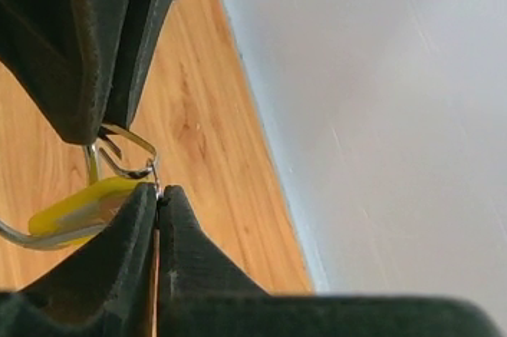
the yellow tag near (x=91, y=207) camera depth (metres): 0.161
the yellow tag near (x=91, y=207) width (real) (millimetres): 11
